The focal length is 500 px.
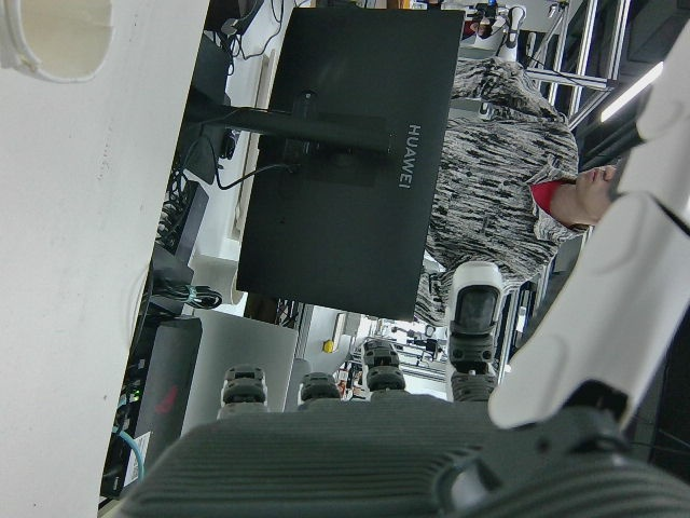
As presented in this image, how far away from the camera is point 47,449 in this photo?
1.661 feet

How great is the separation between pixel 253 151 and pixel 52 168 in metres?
0.685

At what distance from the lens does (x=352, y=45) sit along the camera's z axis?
85.4 centimetres

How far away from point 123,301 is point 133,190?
131mm

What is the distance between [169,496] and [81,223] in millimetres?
463

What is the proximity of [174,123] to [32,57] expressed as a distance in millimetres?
367

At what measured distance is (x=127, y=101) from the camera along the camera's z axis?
521 millimetres

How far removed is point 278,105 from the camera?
34.88 inches

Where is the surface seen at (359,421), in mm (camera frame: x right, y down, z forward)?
(3, 37, 115)

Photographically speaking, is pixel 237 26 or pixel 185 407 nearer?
pixel 237 26

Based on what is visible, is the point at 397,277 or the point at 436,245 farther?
the point at 436,245

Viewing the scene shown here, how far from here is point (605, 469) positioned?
81 mm

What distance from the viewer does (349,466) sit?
99 millimetres

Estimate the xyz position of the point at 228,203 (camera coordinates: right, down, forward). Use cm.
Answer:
(-25.1, -12.6, 106.2)

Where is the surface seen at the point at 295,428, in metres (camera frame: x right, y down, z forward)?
(-0.011, 0.037, 0.111)

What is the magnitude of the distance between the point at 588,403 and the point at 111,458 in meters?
0.757

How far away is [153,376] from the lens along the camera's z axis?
754mm

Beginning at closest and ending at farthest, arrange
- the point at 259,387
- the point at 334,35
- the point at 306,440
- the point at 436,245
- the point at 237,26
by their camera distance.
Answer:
the point at 306,440, the point at 259,387, the point at 237,26, the point at 334,35, the point at 436,245

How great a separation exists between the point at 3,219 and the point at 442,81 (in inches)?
25.56

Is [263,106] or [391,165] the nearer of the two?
[391,165]

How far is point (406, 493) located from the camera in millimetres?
91

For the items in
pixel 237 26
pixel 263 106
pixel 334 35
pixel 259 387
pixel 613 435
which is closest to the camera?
pixel 613 435

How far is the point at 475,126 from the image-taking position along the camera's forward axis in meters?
1.378
